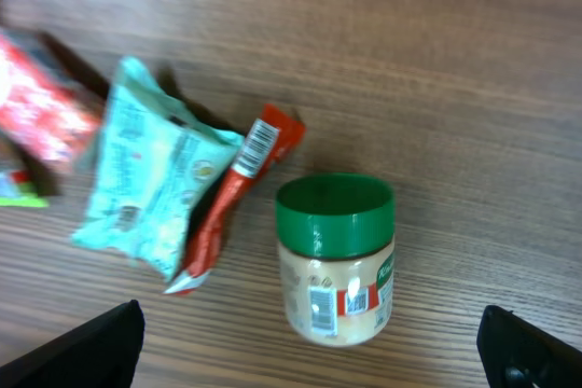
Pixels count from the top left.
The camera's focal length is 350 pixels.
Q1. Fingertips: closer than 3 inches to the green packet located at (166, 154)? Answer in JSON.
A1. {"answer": false}

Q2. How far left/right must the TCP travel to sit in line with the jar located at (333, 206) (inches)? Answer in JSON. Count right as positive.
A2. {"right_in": 0.4}

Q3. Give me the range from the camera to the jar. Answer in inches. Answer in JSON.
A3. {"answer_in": 6.7}

